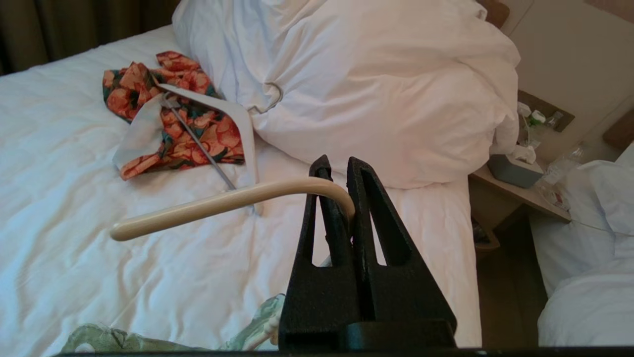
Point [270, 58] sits 76 cm from the camera.
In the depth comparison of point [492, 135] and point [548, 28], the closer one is point [492, 135].
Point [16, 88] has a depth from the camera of 69 cm.
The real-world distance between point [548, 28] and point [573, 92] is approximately 31 cm.
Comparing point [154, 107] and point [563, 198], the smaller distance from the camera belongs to point [154, 107].
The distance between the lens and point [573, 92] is 136 cm.
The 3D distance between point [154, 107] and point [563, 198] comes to 151 cm.
